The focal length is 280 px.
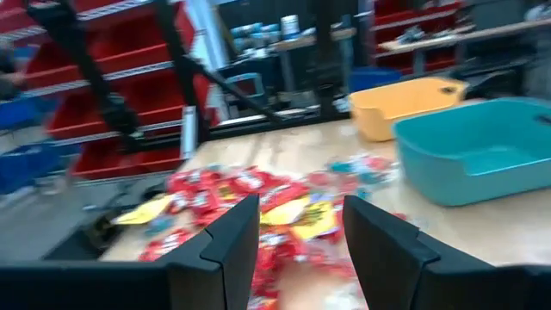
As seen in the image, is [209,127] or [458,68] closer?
[209,127]

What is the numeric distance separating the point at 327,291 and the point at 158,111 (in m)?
1.48

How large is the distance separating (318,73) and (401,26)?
2.74 metres

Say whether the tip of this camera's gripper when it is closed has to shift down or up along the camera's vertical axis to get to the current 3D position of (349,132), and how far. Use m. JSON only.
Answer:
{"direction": "up", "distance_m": 0.077}

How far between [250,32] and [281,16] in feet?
1.39

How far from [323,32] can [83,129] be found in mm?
1636

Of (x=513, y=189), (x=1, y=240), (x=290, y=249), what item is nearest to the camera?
(x=290, y=249)

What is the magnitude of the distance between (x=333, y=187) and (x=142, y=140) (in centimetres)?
63.3

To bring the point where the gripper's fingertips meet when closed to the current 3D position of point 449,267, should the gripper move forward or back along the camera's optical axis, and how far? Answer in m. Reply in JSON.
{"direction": "back", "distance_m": 0.053}

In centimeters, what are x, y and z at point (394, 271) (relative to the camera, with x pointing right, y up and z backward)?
(3.0, -2.9, -6.9)

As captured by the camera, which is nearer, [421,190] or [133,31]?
[421,190]

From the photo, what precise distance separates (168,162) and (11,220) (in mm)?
1881

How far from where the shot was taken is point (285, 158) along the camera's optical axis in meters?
0.59

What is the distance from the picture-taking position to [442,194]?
1.108ft

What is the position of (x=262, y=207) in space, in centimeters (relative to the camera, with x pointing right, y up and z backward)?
(-2.0, -7.4, -41.3)

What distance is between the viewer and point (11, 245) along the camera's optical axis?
2.08 meters

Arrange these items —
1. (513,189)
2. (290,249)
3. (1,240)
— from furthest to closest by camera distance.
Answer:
(1,240) > (513,189) > (290,249)

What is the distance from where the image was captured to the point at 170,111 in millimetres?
1515

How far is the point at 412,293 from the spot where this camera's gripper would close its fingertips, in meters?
0.05

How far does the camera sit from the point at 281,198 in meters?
0.42

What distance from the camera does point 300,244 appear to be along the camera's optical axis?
0.988 ft

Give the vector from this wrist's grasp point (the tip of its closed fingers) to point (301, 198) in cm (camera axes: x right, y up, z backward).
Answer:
(2.8, -4.2, -29.8)

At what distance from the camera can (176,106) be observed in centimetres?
153.1

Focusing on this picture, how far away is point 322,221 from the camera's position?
0.34m

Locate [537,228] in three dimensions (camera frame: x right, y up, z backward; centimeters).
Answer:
(27.8, -7.6, -29.3)

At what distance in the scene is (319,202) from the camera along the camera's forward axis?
1.302ft

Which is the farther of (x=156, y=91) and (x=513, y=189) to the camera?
(x=156, y=91)
